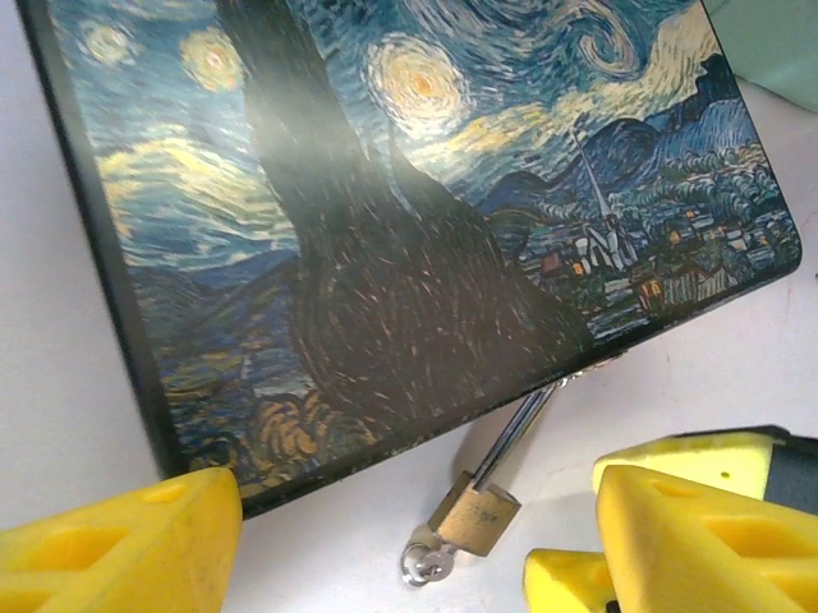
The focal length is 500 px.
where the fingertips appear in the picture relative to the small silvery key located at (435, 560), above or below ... Above
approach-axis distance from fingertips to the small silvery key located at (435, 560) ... 6.6 cm
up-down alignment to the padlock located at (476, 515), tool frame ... Down: 9.2 cm
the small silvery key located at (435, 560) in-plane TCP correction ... Right: 0.8 cm, down: 11.0 cm
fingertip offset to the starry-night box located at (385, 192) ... Left: 0.9 cm, up: 4.0 cm, forward: 6.4 cm
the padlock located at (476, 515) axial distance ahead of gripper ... 7.3 cm
